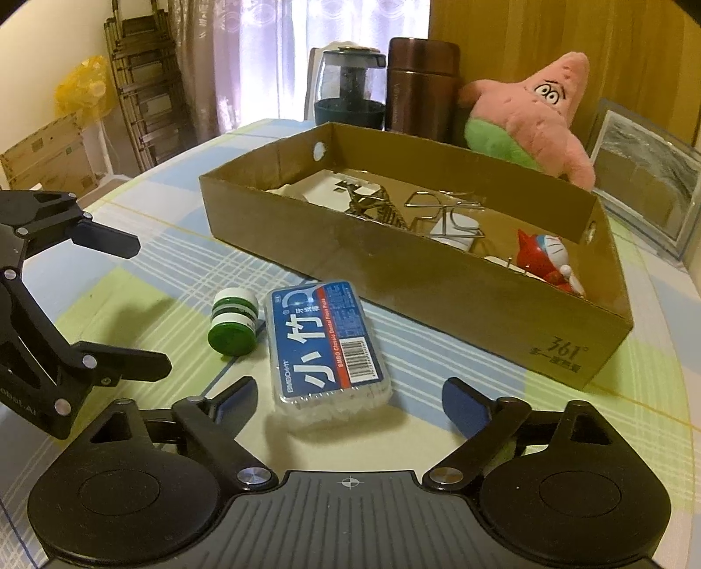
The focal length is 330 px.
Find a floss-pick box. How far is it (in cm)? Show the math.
Position in the image: (331, 346)
Endpoints: (270, 361), (377, 345)
Size in pixels = √((377 - 270)² + (361 - 345)²) = 108 px
Real size ≈ 5.5 cm
Depth = focal length · real size / size in pixels = 330 · 5.5 / 108 = 16.8 cm
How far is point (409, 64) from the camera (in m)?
0.37
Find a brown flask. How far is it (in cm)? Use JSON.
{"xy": [421, 82], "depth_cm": 38.5}
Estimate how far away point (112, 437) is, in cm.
6.6
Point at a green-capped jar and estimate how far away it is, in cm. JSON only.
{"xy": [235, 322], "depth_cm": 18.3}
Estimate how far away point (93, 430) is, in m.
0.06
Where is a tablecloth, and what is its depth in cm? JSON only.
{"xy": [184, 262], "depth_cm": 26.4}
